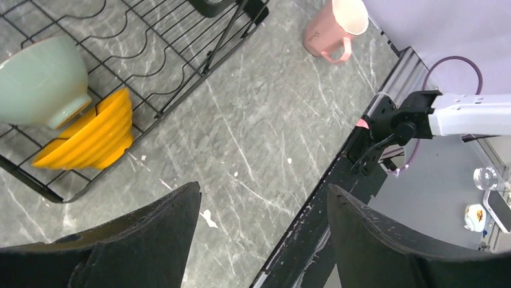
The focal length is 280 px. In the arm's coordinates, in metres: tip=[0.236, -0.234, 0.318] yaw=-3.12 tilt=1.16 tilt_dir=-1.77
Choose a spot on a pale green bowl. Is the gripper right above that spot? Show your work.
Pale green bowl: pixel (45, 96)
Spot straight below the gripper: (177, 208)
Offset right in the image ~ -0.153 m
Offset up in the image ~ 0.102 m
Image right, in the arm's axes = (cos(yaw), sin(yaw)) = (cos(-3.12), sin(-3.12)) = (-1.000, -0.022)
Image up, in the arm's axes = (-sin(yaw), cos(yaw)) = (0.022, -1.000)
Move = offset right * image right + offset up * image up = -0.153 * (-1.000, -0.022) + 0.102 * (0.022, -1.000) = (0.155, -0.099) m
Target = tip + move = (0.236, -0.234) + (0.155, -0.099) = (0.391, -0.333) m
Distance to move = sqrt(0.155**2 + (-0.099)**2) = 0.184 m
Lined up (within 0.02 m)? 0.184 >= 0.02, so no
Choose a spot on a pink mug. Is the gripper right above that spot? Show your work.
Pink mug: pixel (338, 24)
Spot straight below the gripper: (177, 208)
Offset right in the image ~ 0.215 m
Offset up in the image ~ 0.307 m
Image right, in the arm's axes = (cos(yaw), sin(yaw)) = (cos(-3.12), sin(-3.12)) = (-1.000, -0.022)
Image up, in the arm's axes = (-sin(yaw), cos(yaw)) = (0.022, -1.000)
Move = offset right * image right + offset up * image up = 0.215 * (-1.000, -0.022) + 0.307 * (0.022, -1.000) = (-0.208, -0.312) m
Target = tip + move = (0.236, -0.234) + (-0.208, -0.312) = (0.028, -0.546) m
Distance to move = sqrt((-0.208)**2 + (-0.312)**2) = 0.375 m
Lined up (within 0.02 m)? 0.375 >= 0.02, so no
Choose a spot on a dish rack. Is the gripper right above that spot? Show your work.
Dish rack: pixel (134, 36)
Spot straight below the gripper: (177, 208)
Offset right in the image ~ -0.087 m
Offset up in the image ~ 0.247 m
Image right, in the arm's axes = (cos(yaw), sin(yaw)) = (cos(-3.12), sin(-3.12)) = (-1.000, -0.022)
Image up, in the arm's axes = (-sin(yaw), cos(yaw)) = (0.022, -1.000)
Move = offset right * image right + offset up * image up = -0.087 * (-1.000, -0.022) + 0.247 * (0.022, -1.000) = (0.092, -0.245) m
Target = tip + move = (0.236, -0.234) + (0.092, -0.245) = (0.328, -0.479) m
Distance to move = sqrt(0.092**2 + (-0.245)**2) = 0.262 m
Lined up (within 0.02 m)? 0.262 >= 0.02, so no
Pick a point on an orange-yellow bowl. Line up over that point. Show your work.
Orange-yellow bowl: pixel (90, 145)
Spot straight below the gripper: (177, 208)
Offset right in the image ~ -0.107 m
Offset up in the image ~ 0.056 m
Image right, in the arm's axes = (cos(yaw), sin(yaw)) = (cos(-3.12), sin(-3.12)) = (-1.000, -0.022)
Image up, in the arm's axes = (-sin(yaw), cos(yaw)) = (0.022, -1.000)
Move = offset right * image right + offset up * image up = -0.107 * (-1.000, -0.022) + 0.056 * (0.022, -1.000) = (0.108, -0.054) m
Target = tip + move = (0.236, -0.234) + (0.108, -0.054) = (0.344, -0.288) m
Distance to move = sqrt(0.108**2 + (-0.054)**2) = 0.121 m
Lined up before the move (within 0.02 m)? 0.121 >= 0.02, so no
